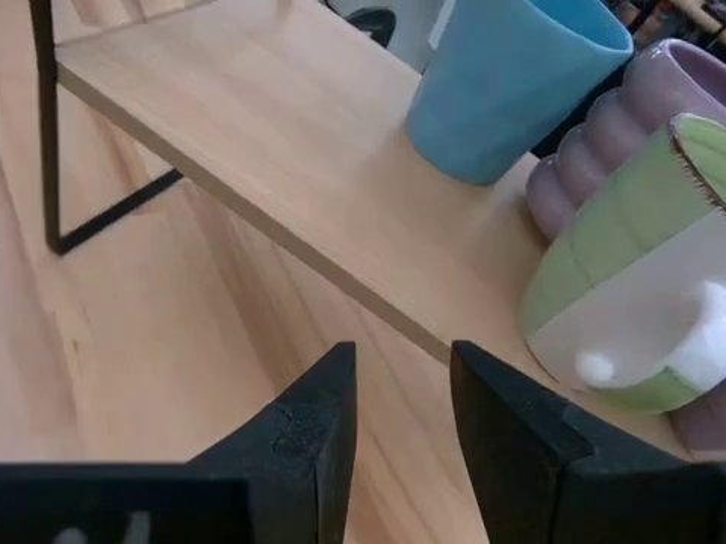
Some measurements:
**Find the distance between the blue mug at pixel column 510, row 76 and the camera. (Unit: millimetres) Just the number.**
238

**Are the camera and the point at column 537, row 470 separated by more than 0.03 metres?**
yep

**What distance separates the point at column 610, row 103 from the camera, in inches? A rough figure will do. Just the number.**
10

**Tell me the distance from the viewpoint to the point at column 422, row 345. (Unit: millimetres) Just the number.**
219

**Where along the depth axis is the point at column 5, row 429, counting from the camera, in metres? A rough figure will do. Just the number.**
0.25

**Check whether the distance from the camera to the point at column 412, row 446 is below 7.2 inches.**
nope

